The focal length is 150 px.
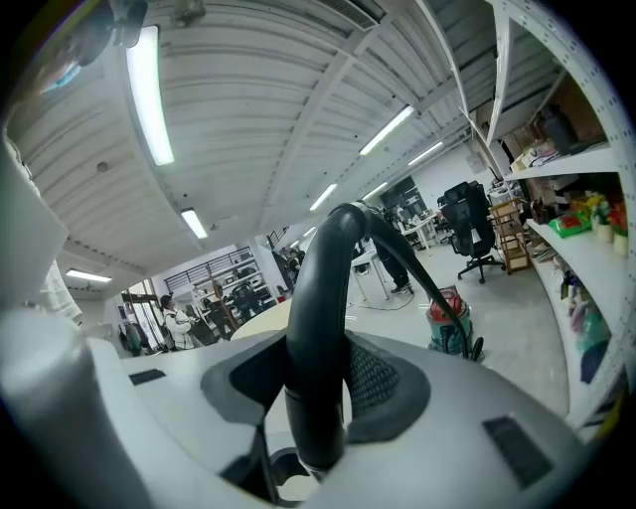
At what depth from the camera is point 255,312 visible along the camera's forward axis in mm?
3116

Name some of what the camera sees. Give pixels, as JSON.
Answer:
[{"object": "black hose", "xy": [323, 299]}]

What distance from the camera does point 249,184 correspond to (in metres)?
2.576

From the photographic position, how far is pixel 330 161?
2967 millimetres

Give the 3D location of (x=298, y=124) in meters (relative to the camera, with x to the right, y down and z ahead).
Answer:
(-0.232, -1.818, 1.655)

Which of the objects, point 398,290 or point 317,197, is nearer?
point 398,290

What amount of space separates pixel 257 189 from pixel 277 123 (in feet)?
4.829

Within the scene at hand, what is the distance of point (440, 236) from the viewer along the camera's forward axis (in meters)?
3.771

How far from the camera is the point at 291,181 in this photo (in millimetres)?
3112

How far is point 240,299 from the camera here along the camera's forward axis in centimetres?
302.6

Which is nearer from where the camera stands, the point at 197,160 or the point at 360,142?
the point at 197,160

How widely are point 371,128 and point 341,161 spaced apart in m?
1.000

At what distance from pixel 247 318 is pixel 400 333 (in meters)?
2.963

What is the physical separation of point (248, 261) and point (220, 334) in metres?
2.205

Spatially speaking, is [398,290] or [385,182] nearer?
[398,290]

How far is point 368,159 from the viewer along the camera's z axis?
317.4 centimetres

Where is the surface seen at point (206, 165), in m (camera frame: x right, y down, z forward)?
(-1.544, -1.313, 1.660)

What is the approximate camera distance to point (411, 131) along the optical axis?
265.7 cm
